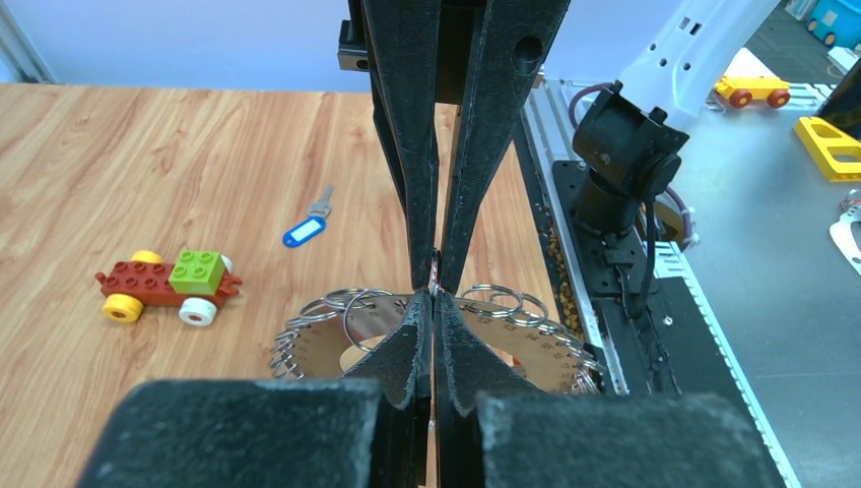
Query: If a tag for the gripper must sit beside it facing away from the blue plastic tag at pixel (300, 234), should it go on the gripper's left or right side?
A) left
B) right
Result: B) right
Query: Where should a robot be, right or left of the blue plastic tag at pixel (300, 234), to push it away from the side edge of the picture it's nearest?
A) left
B) right
Result: A) left
